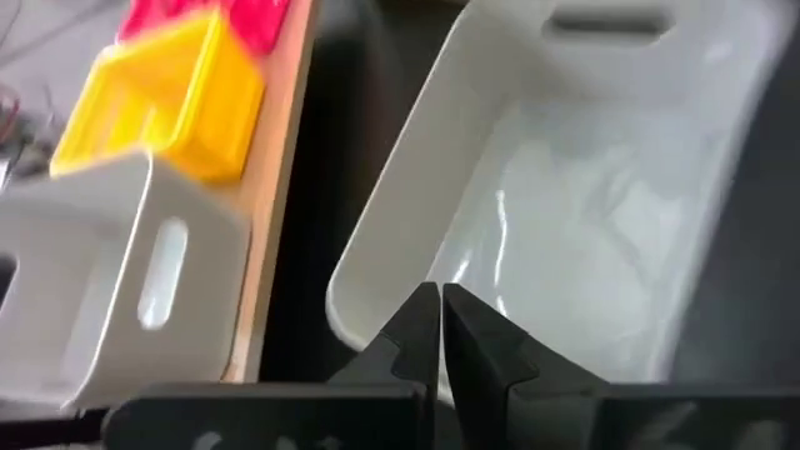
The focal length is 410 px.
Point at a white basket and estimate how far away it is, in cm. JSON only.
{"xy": [551, 188], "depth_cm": 24.6}
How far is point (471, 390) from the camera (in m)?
0.07
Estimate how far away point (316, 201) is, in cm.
32.5
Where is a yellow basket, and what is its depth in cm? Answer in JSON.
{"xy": [173, 89], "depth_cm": 35.5}
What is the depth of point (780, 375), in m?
0.17
